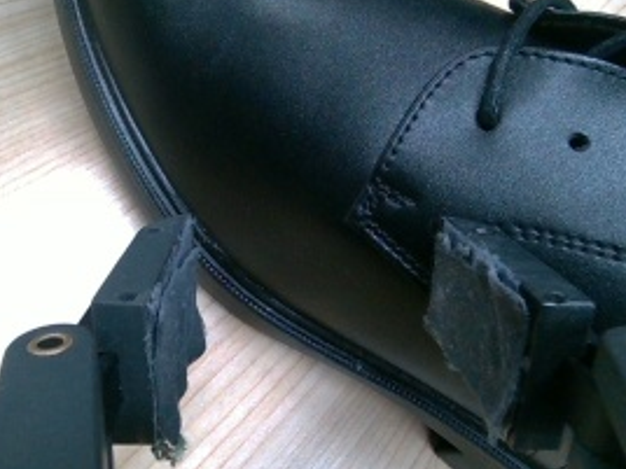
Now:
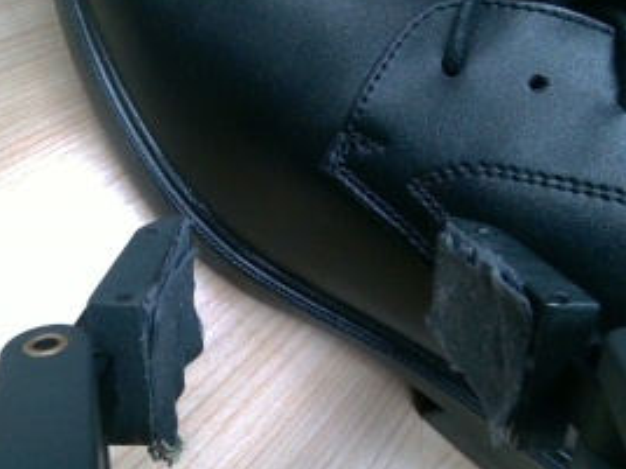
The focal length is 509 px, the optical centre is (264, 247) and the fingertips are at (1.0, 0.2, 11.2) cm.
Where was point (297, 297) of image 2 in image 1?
[314, 339]
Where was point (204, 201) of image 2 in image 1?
[217, 241]
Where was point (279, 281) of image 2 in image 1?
[295, 323]
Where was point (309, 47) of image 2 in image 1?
[334, 91]
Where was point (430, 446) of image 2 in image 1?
out of view
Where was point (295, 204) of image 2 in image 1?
[315, 252]
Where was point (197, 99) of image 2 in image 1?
[212, 139]
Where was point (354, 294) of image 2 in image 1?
[374, 342]
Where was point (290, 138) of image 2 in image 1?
[312, 186]
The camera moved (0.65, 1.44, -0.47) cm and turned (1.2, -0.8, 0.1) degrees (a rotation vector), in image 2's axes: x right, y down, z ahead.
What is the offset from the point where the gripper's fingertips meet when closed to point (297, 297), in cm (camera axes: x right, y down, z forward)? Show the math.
In image 1: (314, 339)
Lens distortion: small
Without the rotation = (314, 339) rotated by (-1.2, 0.8, -0.1) degrees = (322, 350)
Parallax in y = 350 − 297 = 53 px
Pixels from centre = 350 − 247 = 103 px
Depth = (focal length × move down − pixels from centre × move ahead) / parallax = (509 × 1.44 − 103 × (-0.47)) / 53 = (732.96 − (-48.41)) / 53 = 781.37 / 53 = 14.7 cm
Right of the camera = (x − centre x) × depth / focal length = (297 − 264) × 14.7 / 509 = 1.0 cm
Down from the camera = (y − centre y) × depth / focal length = (297 − 247) × 14.7 / 509 = 1.4 cm
From the fingertips = (right, down, depth) − fingertips = (1.0, 1.4, 14.7) − (1.0, 0.2, 11.2) = (0.0, 1.2, 3.5) cm
Between the fingers? no
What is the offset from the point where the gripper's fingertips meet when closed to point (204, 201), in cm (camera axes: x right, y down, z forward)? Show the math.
In image 1: (217, 241)
Lens distortion: small
Without the rotation = (217, 241) rotated by (-1.2, 0.8, -0.1) degrees = (224, 252)
Parallax in y = 252 − 201 = 51 px
Pixels from centre = 252 − 247 = 5 px
Depth = (focal length × move down − pixels from centre × move ahead) / parallax = (509 × 1.44 − 5 × (-0.47)) / 51 = (732.96 − (-2.35)) / 51 = 735.31 / 51 = 14.4 cm
Right of the camera = (x − centre x) × depth / focal length = (204 − 264) × 14.4 / 509 = -1.7 cm
Down from the camera = (y − centre y) × depth / focal length = (201 − 247) × 14.4 / 509 = -1.3 cm
From the fingertips = (right, down, depth) − fingertips = (-1.7, -1.3, 14.4) − (1.0, 0.2, 11.2) = (-2.7, -1.5, 3.2) cm
Between the fingers? no
